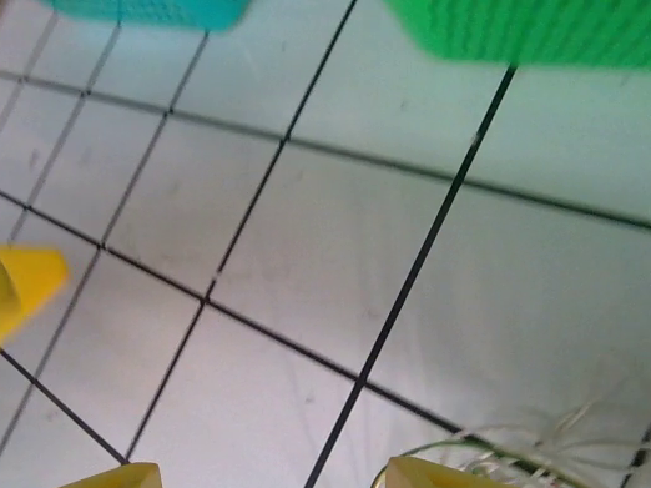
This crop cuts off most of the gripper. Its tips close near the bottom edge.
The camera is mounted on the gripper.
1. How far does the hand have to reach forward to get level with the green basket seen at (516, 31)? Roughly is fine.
~6 in
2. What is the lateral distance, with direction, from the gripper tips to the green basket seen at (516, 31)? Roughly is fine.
right: 4 in
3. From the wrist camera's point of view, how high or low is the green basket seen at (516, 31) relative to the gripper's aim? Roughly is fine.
up: 3 in
